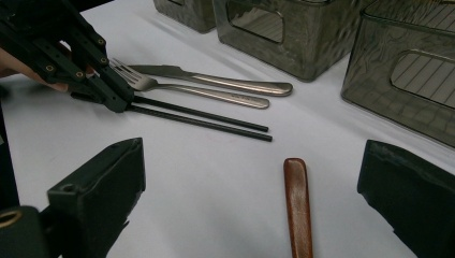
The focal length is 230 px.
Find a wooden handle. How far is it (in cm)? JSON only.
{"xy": [296, 180], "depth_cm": 16.0}
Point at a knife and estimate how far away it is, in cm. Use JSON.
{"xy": [266, 88], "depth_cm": 23.0}
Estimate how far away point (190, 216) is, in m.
0.159
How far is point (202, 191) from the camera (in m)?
0.171
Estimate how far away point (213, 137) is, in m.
0.205
